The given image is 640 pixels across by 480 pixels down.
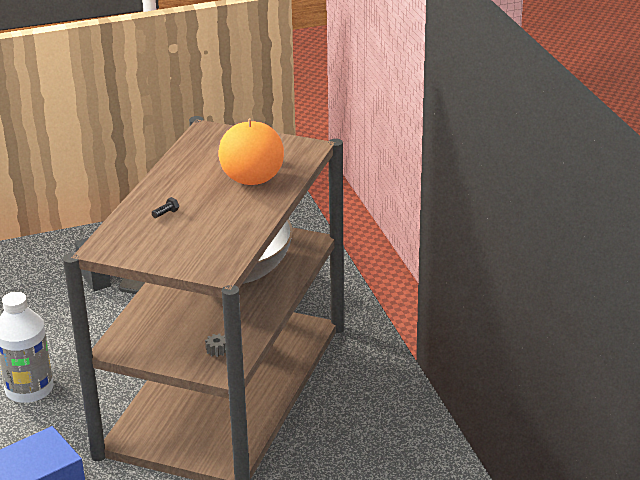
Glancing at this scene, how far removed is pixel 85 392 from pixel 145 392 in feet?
0.525

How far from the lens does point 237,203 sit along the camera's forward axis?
5.480 feet

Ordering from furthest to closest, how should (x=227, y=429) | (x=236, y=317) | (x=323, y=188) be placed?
(x=323, y=188) → (x=227, y=429) → (x=236, y=317)

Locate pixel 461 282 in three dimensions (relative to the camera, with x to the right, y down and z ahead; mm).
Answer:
(232, 70, 2283)

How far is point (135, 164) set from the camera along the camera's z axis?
2.251 m

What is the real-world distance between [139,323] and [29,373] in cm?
19.6

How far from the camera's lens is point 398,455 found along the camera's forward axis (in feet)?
5.697

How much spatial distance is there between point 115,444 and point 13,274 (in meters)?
0.445

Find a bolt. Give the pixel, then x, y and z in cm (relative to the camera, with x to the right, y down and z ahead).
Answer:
(166, 207), at (-18.1, -3.8, 164.5)

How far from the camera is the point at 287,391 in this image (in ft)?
5.980

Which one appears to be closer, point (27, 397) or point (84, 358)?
point (84, 358)

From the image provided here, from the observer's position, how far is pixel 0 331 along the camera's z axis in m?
1.785

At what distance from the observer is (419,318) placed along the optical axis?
2526 millimetres

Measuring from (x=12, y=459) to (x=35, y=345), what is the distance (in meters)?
0.173

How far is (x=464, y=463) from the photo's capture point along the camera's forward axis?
1722mm

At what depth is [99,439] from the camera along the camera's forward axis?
171.9cm

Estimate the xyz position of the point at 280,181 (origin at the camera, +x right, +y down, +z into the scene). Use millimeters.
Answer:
(-48, -72, 1711)

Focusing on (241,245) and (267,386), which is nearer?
(241,245)
